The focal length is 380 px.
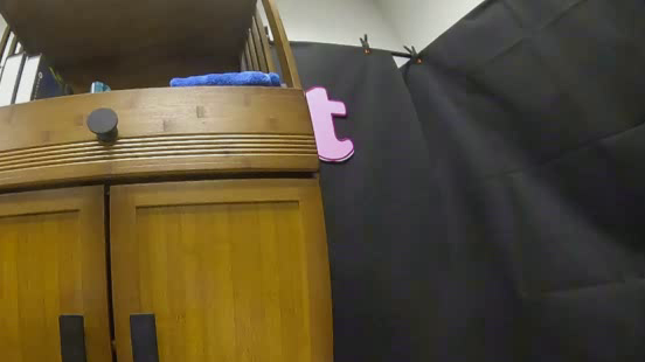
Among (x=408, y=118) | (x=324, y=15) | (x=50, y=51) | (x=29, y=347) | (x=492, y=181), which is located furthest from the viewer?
(x=324, y=15)

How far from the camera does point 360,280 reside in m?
1.060

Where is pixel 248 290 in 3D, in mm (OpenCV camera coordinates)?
(-91, 156, 448)

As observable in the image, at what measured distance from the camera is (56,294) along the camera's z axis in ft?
1.182

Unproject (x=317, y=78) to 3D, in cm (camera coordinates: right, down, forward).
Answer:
(0.5, -40.6, 128.7)

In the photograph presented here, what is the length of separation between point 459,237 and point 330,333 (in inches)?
32.94

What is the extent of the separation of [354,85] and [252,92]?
841 millimetres

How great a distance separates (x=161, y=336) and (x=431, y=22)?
2.359 metres

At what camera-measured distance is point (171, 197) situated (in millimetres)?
453

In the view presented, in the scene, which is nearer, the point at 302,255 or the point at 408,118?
the point at 302,255

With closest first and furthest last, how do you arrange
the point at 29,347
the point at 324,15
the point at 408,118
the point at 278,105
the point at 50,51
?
the point at 29,347
the point at 278,105
the point at 50,51
the point at 408,118
the point at 324,15

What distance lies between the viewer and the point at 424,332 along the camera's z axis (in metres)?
1.060

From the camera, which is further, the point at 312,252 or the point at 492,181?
the point at 492,181

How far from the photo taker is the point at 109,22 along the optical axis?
0.733 meters

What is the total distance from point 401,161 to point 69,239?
1049 mm

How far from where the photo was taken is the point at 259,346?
0.428 m

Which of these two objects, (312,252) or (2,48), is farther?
(2,48)

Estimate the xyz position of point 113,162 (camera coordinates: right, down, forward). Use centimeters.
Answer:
(-26.5, -3.6, 43.3)

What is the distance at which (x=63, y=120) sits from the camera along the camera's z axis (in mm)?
435

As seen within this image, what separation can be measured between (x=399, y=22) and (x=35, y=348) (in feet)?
8.687

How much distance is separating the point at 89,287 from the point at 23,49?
0.785 meters

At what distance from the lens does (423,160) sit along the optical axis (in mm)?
1281

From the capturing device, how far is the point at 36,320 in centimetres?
33.8
